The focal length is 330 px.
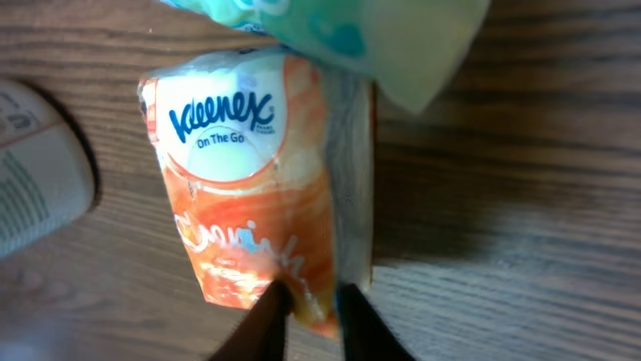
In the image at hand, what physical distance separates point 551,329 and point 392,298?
44 mm

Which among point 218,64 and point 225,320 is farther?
point 225,320

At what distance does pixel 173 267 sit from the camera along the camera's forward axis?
153mm

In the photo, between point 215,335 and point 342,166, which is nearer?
point 342,166

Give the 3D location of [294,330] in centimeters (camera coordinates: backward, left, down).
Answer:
(-13.6, 1.0, 6.4)

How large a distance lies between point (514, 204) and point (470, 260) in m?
0.021

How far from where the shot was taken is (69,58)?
12.2 centimetres

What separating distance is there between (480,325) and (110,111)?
0.151 meters

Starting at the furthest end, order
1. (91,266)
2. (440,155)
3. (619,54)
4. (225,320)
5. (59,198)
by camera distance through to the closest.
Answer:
(91,266) > (225,320) > (59,198) > (440,155) > (619,54)

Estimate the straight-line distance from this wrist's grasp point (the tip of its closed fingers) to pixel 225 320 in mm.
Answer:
80

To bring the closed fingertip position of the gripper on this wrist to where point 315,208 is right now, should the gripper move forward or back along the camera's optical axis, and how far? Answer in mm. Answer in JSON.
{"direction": "back", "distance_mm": 21}

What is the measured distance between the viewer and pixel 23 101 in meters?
0.126

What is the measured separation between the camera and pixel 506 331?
9.6 centimetres

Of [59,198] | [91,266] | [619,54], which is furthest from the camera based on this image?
[91,266]

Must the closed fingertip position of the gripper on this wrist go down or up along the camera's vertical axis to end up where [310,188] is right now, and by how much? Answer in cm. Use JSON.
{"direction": "up", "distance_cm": 3.3}

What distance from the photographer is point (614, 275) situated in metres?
0.078

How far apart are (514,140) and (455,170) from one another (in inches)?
0.58

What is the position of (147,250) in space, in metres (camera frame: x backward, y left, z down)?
(-0.155, 0.082, 0.034)

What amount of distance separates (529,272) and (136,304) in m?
0.192

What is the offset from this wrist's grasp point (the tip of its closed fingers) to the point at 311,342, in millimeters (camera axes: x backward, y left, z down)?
(-40, 2, 33)

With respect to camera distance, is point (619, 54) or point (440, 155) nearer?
point (619, 54)

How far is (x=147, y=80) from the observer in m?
0.080

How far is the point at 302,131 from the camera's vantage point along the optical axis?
0.222ft

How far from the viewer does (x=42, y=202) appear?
0.125 m

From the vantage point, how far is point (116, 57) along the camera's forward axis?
112 mm

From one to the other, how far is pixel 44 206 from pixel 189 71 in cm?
10.0

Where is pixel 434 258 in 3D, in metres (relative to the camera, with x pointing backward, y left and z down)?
(-0.096, -0.034, 0.023)
